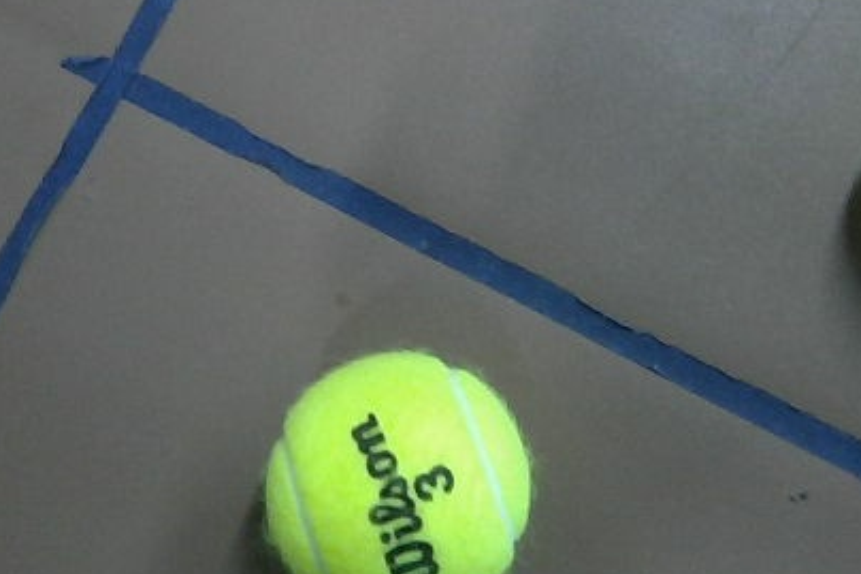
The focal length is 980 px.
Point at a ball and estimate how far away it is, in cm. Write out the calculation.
Pixel: (397, 468)
Opposite edges: (280, 442), (517, 539)
Apparent size = √((517 - 280)² + (539 - 442)²) = 256 px
Actual size ≈ 6.3 cm
Distance from the camera = focal length · actual size / apparent size = 980 · 6.3 / 256 = 24.1 cm
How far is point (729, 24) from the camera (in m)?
0.30
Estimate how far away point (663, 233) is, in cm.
29.8
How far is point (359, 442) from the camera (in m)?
0.24
